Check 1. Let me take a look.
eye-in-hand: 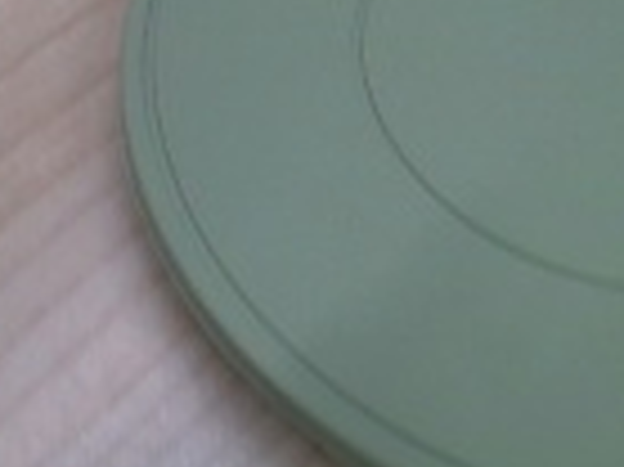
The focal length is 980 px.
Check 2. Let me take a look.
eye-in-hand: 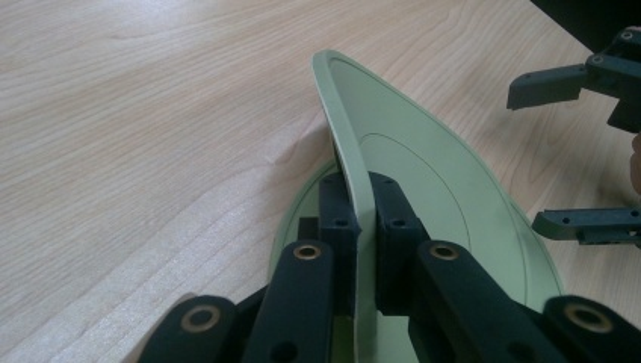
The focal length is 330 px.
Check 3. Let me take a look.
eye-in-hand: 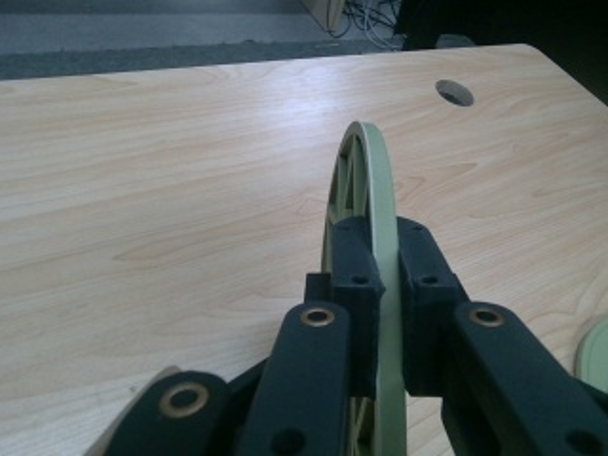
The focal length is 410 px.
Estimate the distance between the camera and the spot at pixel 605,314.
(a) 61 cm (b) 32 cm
(b) 32 cm
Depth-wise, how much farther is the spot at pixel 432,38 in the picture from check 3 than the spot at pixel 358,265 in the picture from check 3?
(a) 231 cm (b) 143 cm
(b) 143 cm
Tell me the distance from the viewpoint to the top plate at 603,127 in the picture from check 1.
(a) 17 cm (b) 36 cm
(a) 17 cm
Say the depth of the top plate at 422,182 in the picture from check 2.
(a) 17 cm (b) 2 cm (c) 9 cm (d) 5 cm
(a) 17 cm
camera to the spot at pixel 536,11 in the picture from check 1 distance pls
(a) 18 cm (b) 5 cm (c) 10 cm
(a) 18 cm
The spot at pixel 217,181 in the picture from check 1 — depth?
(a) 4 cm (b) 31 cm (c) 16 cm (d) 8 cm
(c) 16 cm
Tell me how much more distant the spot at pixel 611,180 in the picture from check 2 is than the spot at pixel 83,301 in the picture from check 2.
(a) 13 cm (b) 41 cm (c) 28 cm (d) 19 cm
(a) 13 cm
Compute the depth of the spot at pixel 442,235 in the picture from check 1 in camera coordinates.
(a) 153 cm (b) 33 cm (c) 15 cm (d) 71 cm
(c) 15 cm
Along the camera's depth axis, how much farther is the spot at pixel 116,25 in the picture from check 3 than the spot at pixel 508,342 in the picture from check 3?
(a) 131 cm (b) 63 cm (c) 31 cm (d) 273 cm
(a) 131 cm
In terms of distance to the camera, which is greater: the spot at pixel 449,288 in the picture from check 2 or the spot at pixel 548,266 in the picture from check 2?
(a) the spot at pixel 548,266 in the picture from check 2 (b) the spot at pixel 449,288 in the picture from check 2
(a) the spot at pixel 548,266 in the picture from check 2
